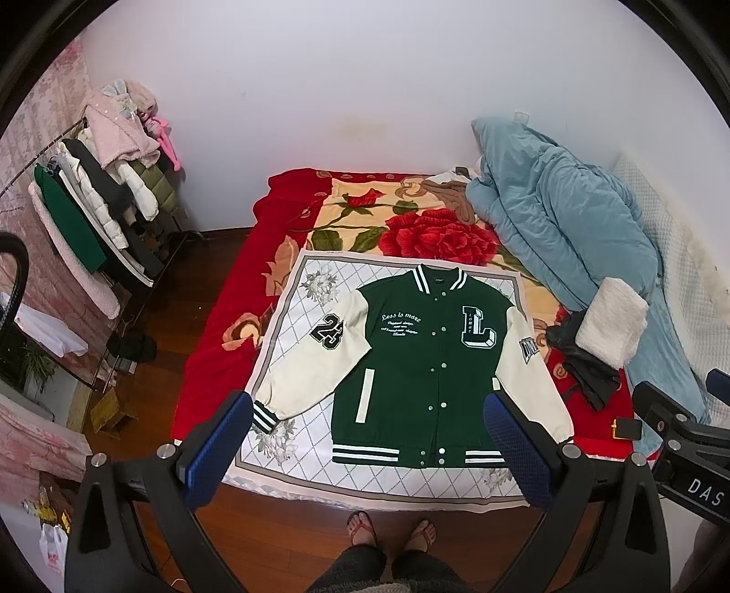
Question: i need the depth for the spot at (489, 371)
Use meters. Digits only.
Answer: 0.670

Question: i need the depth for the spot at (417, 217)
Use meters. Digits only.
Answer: 1.076

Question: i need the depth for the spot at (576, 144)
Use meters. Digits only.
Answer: 0.919

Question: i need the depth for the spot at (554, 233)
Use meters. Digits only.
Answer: 0.787

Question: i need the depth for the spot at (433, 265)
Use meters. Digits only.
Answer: 0.926

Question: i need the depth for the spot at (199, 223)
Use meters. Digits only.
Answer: 1.635

